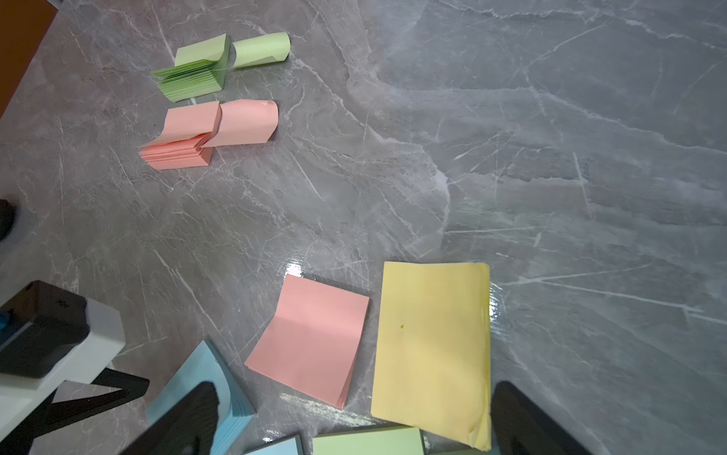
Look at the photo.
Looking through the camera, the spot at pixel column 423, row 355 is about twenty centimetres away.
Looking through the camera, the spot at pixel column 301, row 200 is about twenty-eight centimetres away.
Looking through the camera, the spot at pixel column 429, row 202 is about twenty-five centimetres away.
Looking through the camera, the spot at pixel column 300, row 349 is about twenty-two centimetres away.
